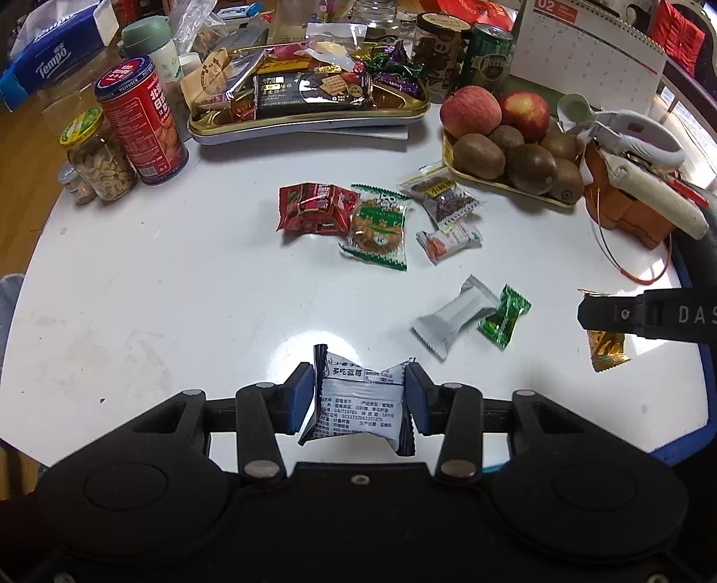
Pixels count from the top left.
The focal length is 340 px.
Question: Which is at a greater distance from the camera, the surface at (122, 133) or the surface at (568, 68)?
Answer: the surface at (568, 68)

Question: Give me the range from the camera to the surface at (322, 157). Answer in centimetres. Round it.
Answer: 38 centimetres

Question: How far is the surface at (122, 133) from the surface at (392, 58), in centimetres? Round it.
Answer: 37 centimetres

